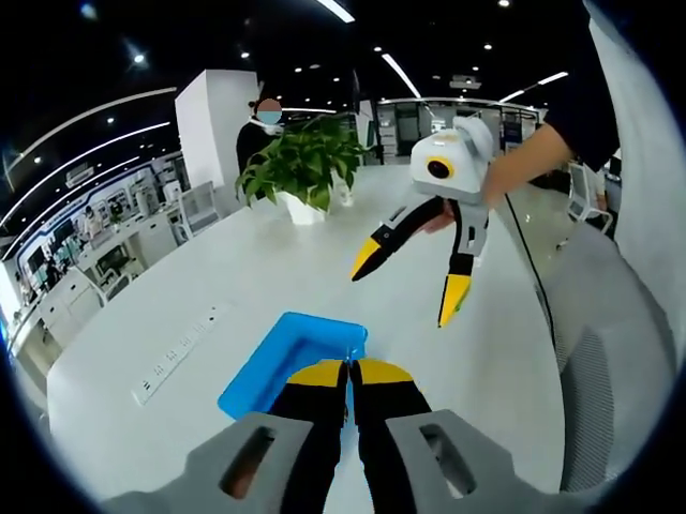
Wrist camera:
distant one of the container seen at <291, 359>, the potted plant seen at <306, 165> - the potted plant
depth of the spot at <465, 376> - 22 centimetres
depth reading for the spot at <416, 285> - 39 centimetres
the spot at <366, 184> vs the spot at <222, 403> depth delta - 96 centimetres
